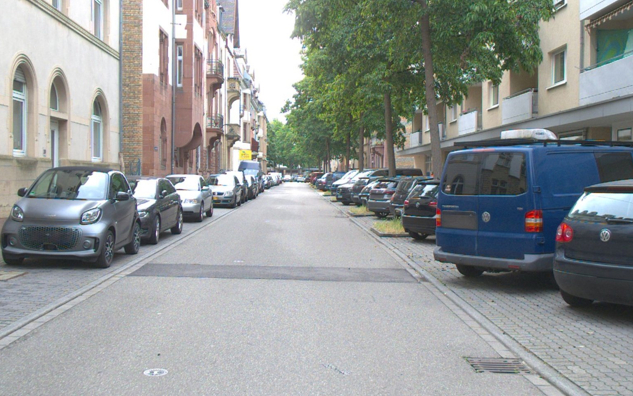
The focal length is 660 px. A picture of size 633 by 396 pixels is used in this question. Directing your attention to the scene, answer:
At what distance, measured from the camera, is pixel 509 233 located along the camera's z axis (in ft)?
29.7

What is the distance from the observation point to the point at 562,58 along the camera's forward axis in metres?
25.8

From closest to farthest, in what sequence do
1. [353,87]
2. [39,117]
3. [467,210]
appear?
[467,210]
[39,117]
[353,87]

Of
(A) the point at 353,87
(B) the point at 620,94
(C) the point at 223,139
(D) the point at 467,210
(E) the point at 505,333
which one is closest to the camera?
(E) the point at 505,333

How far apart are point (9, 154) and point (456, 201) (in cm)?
972

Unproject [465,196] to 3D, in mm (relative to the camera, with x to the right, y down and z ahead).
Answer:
(2138, -19, 9573)

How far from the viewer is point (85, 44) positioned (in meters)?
19.2

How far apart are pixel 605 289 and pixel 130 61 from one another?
2504 cm

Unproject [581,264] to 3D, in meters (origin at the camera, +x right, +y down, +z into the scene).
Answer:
(2.92, 0.70, 7.42)

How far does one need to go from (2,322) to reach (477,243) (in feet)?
20.0

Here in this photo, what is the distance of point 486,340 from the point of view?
6.68 m

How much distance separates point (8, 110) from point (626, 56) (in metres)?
16.9

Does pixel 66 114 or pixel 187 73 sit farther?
pixel 187 73

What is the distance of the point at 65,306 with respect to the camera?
7.57 m

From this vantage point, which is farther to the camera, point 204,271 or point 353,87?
point 353,87

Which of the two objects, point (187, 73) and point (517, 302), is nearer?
point (517, 302)

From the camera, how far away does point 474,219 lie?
9.45 metres

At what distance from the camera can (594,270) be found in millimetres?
7293

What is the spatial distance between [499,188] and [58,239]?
22.6ft

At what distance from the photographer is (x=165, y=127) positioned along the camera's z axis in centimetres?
3145

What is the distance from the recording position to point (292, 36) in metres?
17.8

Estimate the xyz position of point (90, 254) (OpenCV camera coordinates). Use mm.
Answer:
(-3502, 836, 10218)

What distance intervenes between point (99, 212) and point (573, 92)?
19091mm
